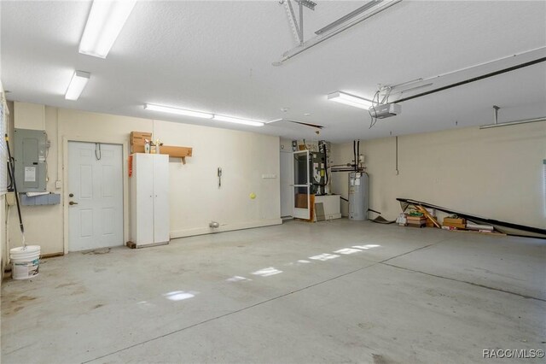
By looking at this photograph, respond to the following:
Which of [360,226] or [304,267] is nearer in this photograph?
[304,267]

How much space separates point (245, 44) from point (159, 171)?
3.70m

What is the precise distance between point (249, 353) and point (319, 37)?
7.92 ft

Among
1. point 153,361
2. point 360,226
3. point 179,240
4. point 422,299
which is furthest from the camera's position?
point 360,226

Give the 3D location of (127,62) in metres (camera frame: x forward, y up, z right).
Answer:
(3.18, 1.35, -1.65)

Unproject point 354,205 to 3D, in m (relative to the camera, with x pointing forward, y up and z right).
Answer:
(9.05, -0.76, 2.63)

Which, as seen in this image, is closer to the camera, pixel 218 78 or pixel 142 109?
pixel 218 78

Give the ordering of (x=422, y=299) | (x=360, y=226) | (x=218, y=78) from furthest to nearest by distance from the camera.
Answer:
(x=360, y=226) > (x=218, y=78) > (x=422, y=299)

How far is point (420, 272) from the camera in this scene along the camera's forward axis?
3.93 m

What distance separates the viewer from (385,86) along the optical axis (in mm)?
3963

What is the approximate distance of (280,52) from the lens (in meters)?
2.96

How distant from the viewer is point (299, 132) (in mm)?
7770

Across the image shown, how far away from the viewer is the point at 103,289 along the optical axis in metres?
3.37

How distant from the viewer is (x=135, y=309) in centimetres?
283

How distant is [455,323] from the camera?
2508mm

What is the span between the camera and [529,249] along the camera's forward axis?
16.7 feet

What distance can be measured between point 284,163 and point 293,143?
0.71m

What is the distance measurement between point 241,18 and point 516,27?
244cm

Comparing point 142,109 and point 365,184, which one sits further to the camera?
point 365,184

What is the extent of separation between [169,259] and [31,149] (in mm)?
2917

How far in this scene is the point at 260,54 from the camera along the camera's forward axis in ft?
9.80

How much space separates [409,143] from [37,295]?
8801 mm

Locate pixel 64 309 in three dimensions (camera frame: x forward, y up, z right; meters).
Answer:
(2.84, -1.29, -2.12)
